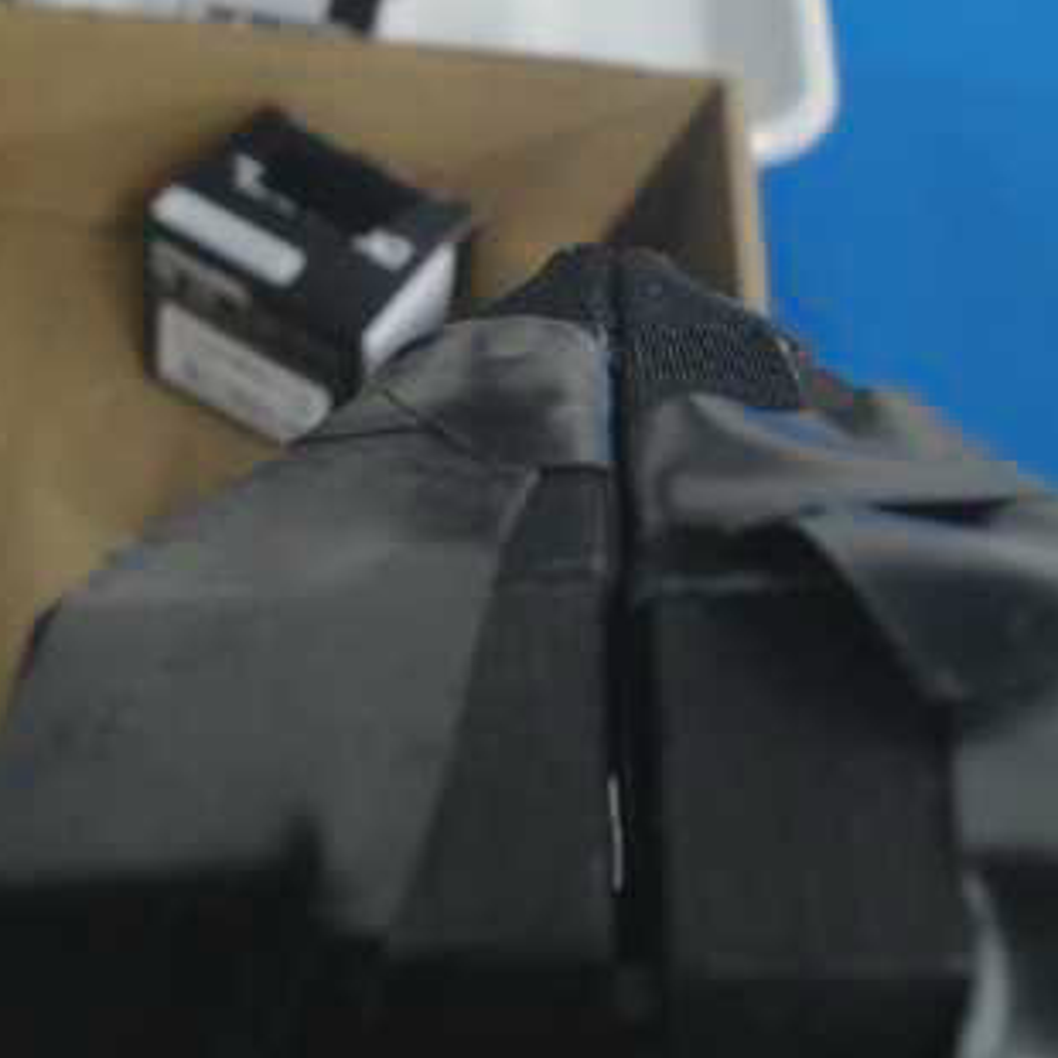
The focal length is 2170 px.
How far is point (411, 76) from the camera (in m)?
0.512
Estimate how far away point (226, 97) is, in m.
0.514
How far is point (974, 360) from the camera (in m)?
0.565
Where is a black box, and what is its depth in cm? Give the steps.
Location: (298, 261)
Edges: (222, 410), (352, 154)
Size in pixels = √((352 − 222)² + (410 − 154)²) = 287 px
Actual size ≈ 6.6 cm
Distance = focal length × actual size ÷ size in pixels = 2170 × 6.6 ÷ 287 = 49.9 cm
